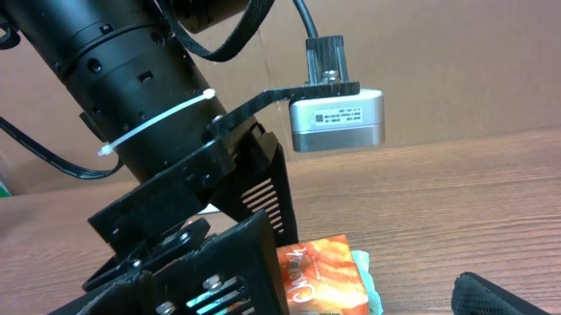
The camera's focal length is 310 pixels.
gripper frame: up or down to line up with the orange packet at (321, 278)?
down

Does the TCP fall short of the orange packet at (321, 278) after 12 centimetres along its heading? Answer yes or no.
no

